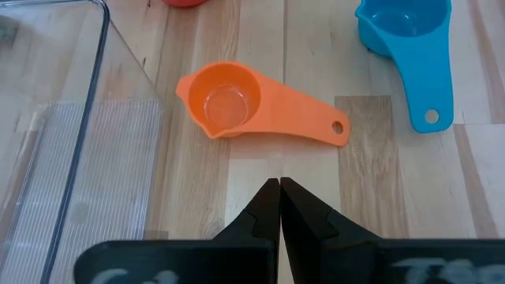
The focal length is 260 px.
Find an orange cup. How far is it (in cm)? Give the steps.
Position in the image: (239, 102)
Edges: (180, 97), (332, 106)
Size in the image = √((332 - 180)² + (106 - 97)²) = 152 px
Real size ≈ 11.7 cm
Distance from the camera = focal length × real size / size in the image = 260 × 11.7 / 152 = 20.0 cm
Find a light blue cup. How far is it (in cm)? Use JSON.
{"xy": [402, 24], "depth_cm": 22.1}
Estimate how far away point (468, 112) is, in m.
0.198
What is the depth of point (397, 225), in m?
0.179
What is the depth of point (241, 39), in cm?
24.4
